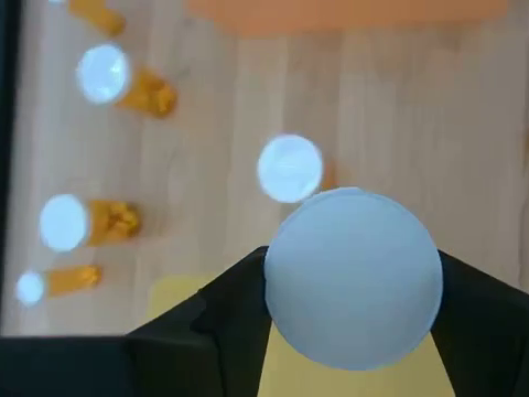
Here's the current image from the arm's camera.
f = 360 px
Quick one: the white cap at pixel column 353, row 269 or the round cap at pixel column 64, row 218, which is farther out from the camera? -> round cap
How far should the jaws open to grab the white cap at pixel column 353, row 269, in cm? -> 4.5
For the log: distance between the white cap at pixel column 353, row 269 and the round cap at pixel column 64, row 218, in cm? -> 27.4
